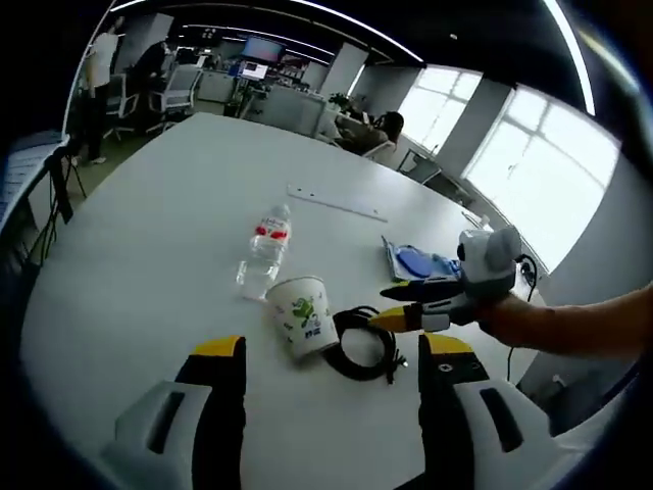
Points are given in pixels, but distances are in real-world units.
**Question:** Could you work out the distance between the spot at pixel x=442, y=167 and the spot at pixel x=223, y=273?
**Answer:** 334.1 cm

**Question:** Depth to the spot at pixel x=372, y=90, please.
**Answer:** 493.2 cm

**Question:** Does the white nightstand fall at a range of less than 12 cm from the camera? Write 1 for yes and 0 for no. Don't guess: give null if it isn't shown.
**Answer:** null

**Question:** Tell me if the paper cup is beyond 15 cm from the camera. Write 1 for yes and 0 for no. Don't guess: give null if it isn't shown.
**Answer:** 1

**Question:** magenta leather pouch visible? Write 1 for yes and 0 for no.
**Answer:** 0

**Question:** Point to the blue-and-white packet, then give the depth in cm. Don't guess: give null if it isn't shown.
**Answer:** x=416, y=262, 48.7 cm

